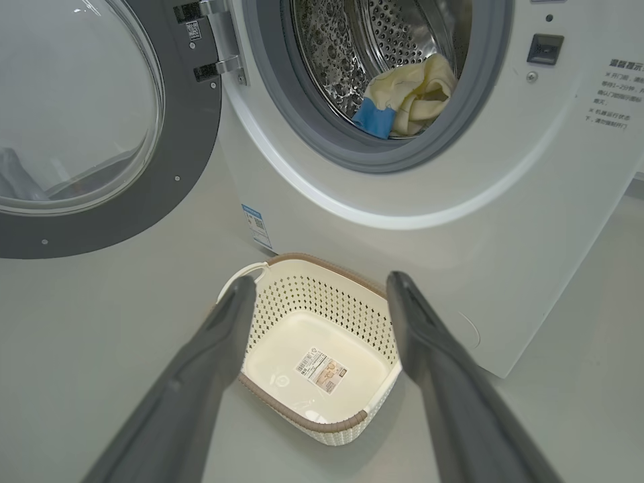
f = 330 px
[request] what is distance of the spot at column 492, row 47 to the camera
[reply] About 27.3 centimetres from the camera.
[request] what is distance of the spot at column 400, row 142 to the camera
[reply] About 42.1 centimetres from the camera.
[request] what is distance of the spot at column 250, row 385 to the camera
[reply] About 44.0 centimetres from the camera.
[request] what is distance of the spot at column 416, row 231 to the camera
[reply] About 43.3 centimetres from the camera.
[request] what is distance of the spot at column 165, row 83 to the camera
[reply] About 42.9 centimetres from the camera.
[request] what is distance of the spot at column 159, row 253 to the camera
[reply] About 84.8 centimetres from the camera.
